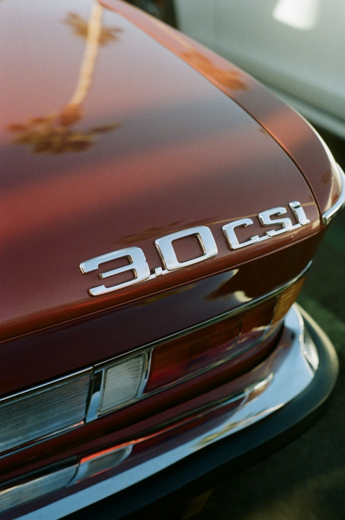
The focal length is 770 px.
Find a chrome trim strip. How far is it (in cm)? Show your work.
Location: (166, 339)
Opposite edges: (88, 407), (310, 265)
Size in the image = sqrt((310 - 88)**2 + (407 - 265)**2) = 264 px
Actual size ~ 23.5 cm
Distance = focal length * actual size / size in the image = 770 * 23.5 / 264 = 68.5 cm
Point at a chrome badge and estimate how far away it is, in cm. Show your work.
Location: (202, 241)
Opposite edges: (82, 274), (304, 213)
Size in the image = sqrt((304 - 82)**2 + (274 - 213)**2) = 230 px
Actual size ~ 19.1 cm
Distance = focal length * actual size / size in the image = 770 * 19.1 / 230 = 63.9 cm
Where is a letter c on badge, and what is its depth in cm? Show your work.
Location: (232, 235)
Opposite edges: (222, 230), (258, 237)
Size in the image = sqrt((258 - 222)**2 + (237 - 230)**2) = 37 px
Actual size ~ 3.2 cm
Distance = focal length * actual size / size in the image = 770 * 3.2 / 37 = 66.6 cm
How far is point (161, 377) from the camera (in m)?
0.727
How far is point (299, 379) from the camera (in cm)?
84.7
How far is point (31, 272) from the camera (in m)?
0.604
